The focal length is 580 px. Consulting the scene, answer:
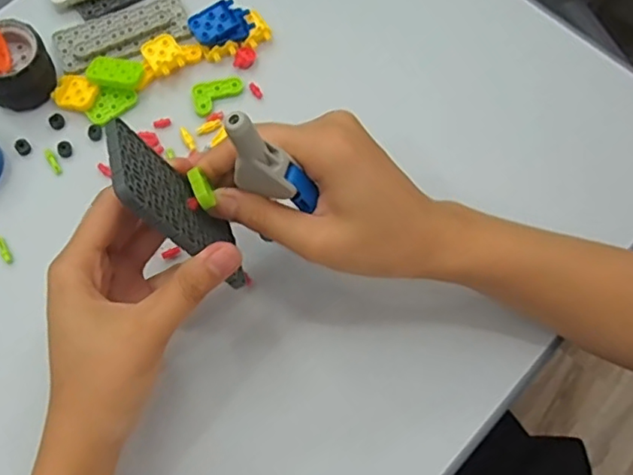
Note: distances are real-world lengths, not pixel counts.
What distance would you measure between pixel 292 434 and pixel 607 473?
875 millimetres

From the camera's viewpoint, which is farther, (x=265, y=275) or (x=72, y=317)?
(x=265, y=275)

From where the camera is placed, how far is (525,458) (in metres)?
0.53

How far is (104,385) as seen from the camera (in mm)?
256

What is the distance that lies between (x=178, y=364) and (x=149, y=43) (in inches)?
9.13

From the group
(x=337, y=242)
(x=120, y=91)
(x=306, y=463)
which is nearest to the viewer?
(x=337, y=242)

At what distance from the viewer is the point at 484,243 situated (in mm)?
319

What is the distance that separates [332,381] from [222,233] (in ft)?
0.40

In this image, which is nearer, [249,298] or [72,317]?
[72,317]

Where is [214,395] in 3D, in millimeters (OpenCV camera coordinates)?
(-63, 98, 346)

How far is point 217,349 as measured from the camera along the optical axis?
0.35m

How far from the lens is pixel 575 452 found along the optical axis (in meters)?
0.57

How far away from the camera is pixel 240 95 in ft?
1.37

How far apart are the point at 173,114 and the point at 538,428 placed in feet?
2.86

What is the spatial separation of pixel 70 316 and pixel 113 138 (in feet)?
0.28

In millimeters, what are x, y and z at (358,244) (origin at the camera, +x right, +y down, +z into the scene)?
(19, 4, 292)

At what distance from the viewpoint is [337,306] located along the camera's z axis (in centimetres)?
37.4

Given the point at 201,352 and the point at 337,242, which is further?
the point at 201,352

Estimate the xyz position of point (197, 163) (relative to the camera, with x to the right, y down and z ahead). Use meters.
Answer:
(-0.063, -0.038, 0.296)

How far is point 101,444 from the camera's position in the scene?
258 millimetres

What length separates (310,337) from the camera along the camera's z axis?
1.198 feet

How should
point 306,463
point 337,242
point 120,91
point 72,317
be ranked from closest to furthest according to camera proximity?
point 72,317
point 337,242
point 306,463
point 120,91

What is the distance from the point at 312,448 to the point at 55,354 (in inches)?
6.62
